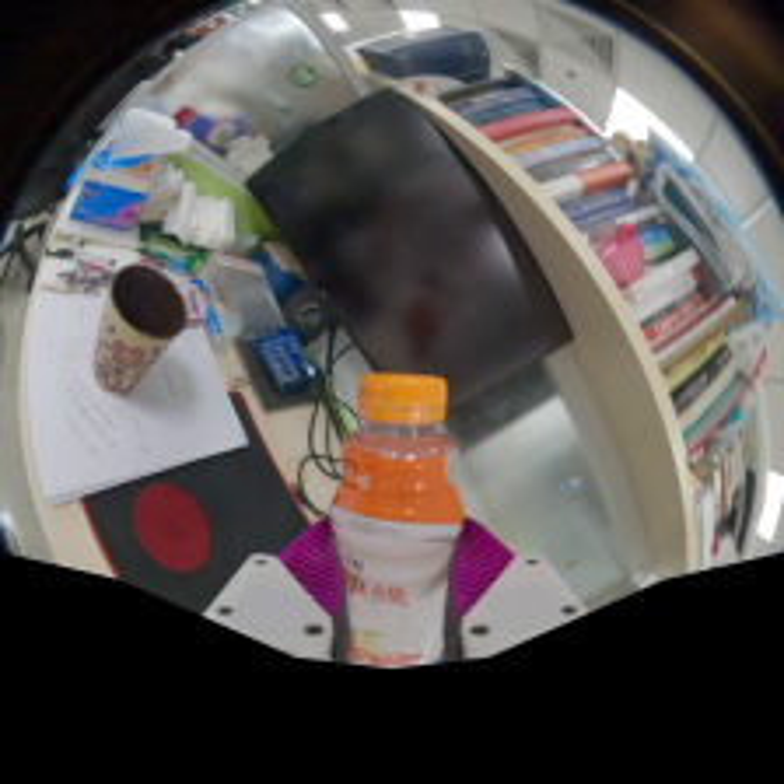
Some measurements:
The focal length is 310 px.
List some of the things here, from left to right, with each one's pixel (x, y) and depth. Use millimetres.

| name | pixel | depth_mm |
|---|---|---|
| black mouse pad | [180, 533] | 208 |
| black monitor | [404, 239] | 433 |
| book | [586, 183] | 318 |
| book | [586, 204] | 347 |
| pink object | [621, 253] | 270 |

